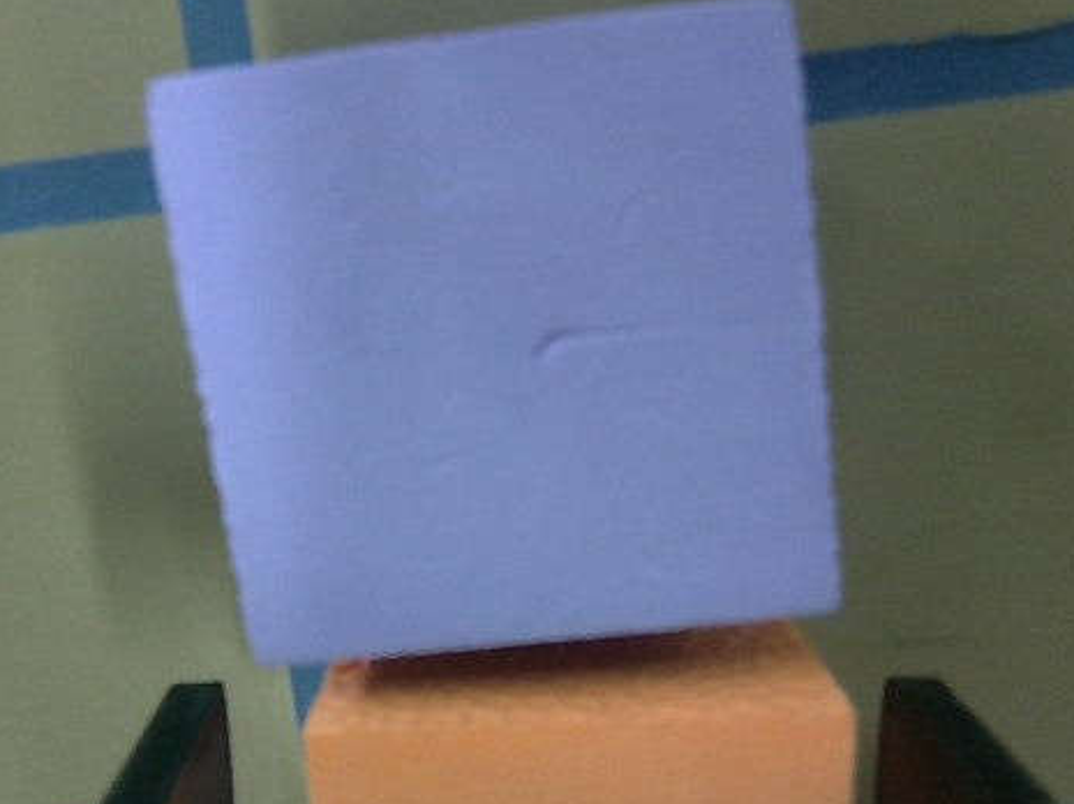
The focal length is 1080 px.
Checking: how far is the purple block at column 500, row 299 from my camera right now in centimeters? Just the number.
10.3
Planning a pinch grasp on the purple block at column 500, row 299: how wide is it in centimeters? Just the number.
6.0
